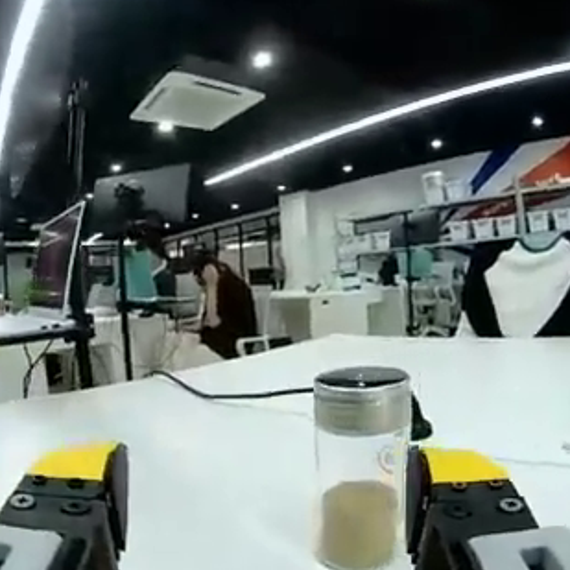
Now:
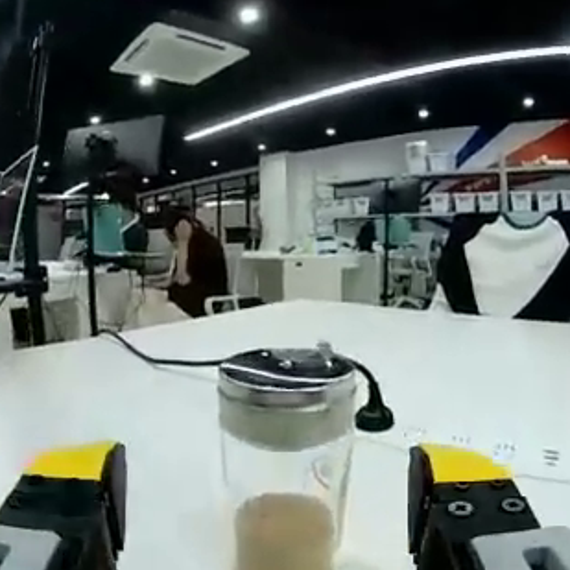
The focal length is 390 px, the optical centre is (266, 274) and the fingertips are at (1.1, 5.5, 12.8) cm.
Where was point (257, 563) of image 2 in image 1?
[340, 537]
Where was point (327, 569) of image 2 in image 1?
[392, 541]
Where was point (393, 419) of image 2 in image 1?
[431, 430]
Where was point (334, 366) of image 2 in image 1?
[392, 373]
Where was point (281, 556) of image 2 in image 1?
[359, 529]
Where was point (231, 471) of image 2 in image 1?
[322, 460]
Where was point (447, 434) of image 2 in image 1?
[464, 443]
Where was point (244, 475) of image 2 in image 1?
[331, 464]
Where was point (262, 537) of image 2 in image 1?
[344, 515]
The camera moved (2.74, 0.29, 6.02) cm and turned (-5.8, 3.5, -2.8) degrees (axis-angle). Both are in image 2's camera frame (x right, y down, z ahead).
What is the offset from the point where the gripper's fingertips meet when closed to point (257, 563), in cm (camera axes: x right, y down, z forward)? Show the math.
In image 1: (340, 537)
Lens distortion: large, but it has little effect on this depth
Without the rotation = (340, 537) rotated by (5.8, -3.5, 2.8) degrees = (301, 484)
Shift in y = 484 - 563 = -79 px
Pixels from centre = 484 - 274 = 210 px
Depth = (focal length × move down - pixels from centre × move ahead) / shift = (390 × 0.29 - 210 × 6.02) / (-79) = (113.1 - 1264.2) / (-79) = -1151.1 / (-79) = 14.6 cm
Right of the camera ≈ -0.4 cm
Down from the camera ≈ 13.6 cm
Offset = (right, down, depth) - fingertips = (-0.4, 13.6, 14.6) - (1.1, 5.5, 12.8) = (-1.5, 8.1, 1.8) cm
Between the fingers? no
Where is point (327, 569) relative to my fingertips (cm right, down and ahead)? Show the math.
In image 1: (392, 541)
Lens distortion: large, but it has little effect on this depth
Without the rotation = (392, 541) rotated by (5.8, -3.5, 2.8) degrees = (348, 488)
Shift in y = 488 - 569 = -81 px
Pixels from centre = 488 - 274 = 214 px
Depth = (focal length × move down - pixels from centre × move ahead) / shift = (390 × 0.29 - 214 × 6.02) / (-81) = (113.1 - 1288.28) / (-81) = -1175.18 / (-81) = 14.5 cm
Right of the camera ≈ 2.9 cm
Down from the camera ≈ 14.0 cm
Offset = (right, down, depth) - fingertips = (2.9, 14.0, 14.5) - (1.1, 5.5, 12.8) = (1.8, 8.5, 1.7) cm
Between the fingers? no
